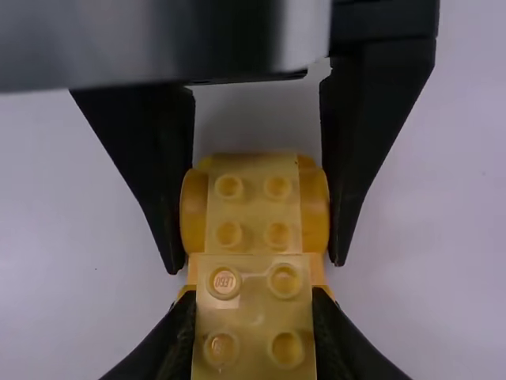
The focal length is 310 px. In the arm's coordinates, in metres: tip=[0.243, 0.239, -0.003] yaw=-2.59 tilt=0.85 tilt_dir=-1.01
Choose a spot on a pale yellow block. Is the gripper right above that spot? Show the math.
Pale yellow block: at (253, 321)
Spot straight below the gripper: (256, 307)
Error right in the image ≈ 0.000 m
Error up in the image ≈ -0.004 m
Image right, in the arm's axes = (cos(yaw), sin(yaw)) = (cos(-2.59), sin(-2.59)) = (-0.852, -0.524)
Image up, in the arm's axes = (-sin(yaw), cos(yaw)) = (0.524, -0.852)
Move = error right × image right + error up × image up = 0.000 × (-0.852, -0.524) + (-0.004) × (0.524, -0.852) = (-0.002, 0.003) m
Goal = tip + move = (0.243, 0.239) + (-0.002, 0.003) = (0.241, 0.242) m
Length of the move = √((-0.002)² + 0.003²) = 0.004 m
Lined up (within 0.02 m)? 0.004 < 0.02, so yes
